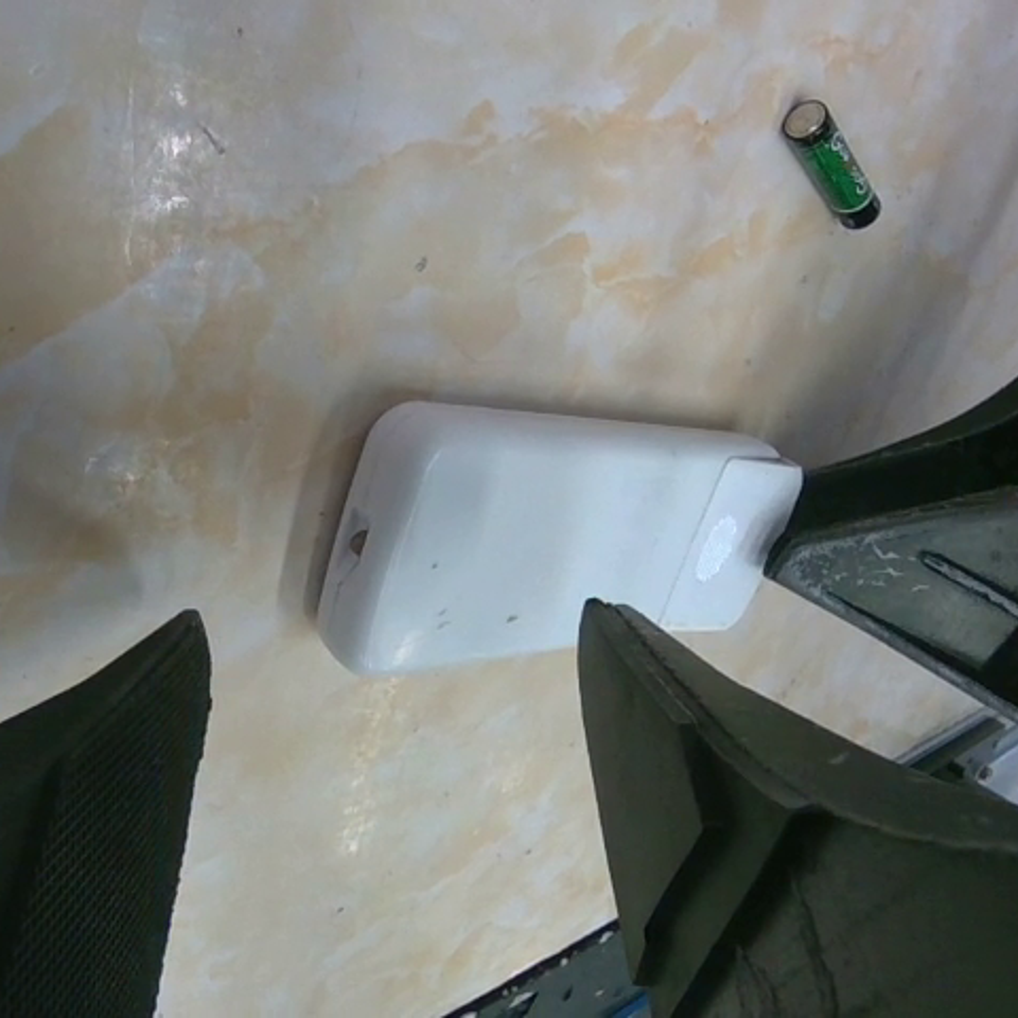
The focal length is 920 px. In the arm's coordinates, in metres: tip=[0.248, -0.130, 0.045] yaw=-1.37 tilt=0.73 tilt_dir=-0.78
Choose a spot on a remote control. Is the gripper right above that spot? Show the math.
Remote control: at (531, 531)
Spot straight below the gripper: (297, 542)
Offset right in the picture ≈ 0.043 m
Offset up in the picture ≈ -0.004 m
Picture right, in the arm's axes = (cos(yaw), sin(yaw)) = (cos(-1.37), sin(-1.37)) = (0.199, -0.980)
Picture up, in the arm's axes = (-sin(yaw), cos(yaw)) = (0.980, 0.199)
Move = offset right × picture right + offset up × picture up = 0.043 × (0.199, -0.980) + (-0.004) × (0.980, 0.199) = (0.005, -0.043) m
Target = tip + move = (0.248, -0.130) + (0.005, -0.043) = (0.253, -0.173) m
Distance to move = √(0.005² + (-0.043)²) = 0.043 m
Lined up (within 0.02 m)? 0.043 ≥ 0.02, so no
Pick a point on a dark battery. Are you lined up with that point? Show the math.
Dark battery: at (832, 164)
Spot straight below the gripper: (297, 542)
Offset right in the picture ≈ 0.138 m
Offset up in the picture ≈ 0.059 m
Picture right, in the arm's axes = (cos(yaw), sin(yaw)) = (cos(-1.37), sin(-1.37)) = (0.199, -0.980)
Picture up, in the arm's axes = (-sin(yaw), cos(yaw)) = (0.980, 0.199)
Move = offset right × picture right + offset up × picture up = 0.138 × (0.199, -0.980) + 0.059 × (0.980, 0.199) = (0.085, -0.123) m
Target = tip + move = (0.248, -0.130) + (0.085, -0.123) = (0.333, -0.253) m
Distance to move = √(0.085² + (-0.123)²) = 0.150 m
Lined up (within 0.02 m)? 0.150 ≥ 0.02, so no
